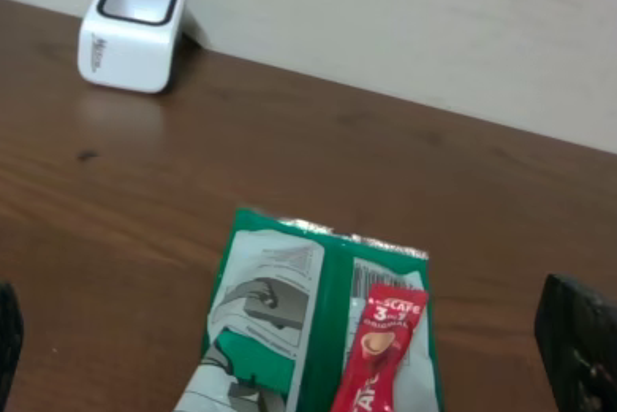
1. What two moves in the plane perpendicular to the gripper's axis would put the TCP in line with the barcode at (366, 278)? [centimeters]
To line the gripper up with the barcode at (366, 278) in its own frame, it should move 6.0 centimeters right and 14.4 centimeters down.
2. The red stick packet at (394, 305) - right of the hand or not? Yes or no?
Yes.
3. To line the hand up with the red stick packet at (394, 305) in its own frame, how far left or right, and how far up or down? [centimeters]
The gripper should go 7.1 centimeters right and 13.8 centimeters down.
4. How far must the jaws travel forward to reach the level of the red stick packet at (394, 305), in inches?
6.1 inches along the approach axis.
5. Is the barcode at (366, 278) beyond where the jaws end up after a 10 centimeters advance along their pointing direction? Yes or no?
Yes.
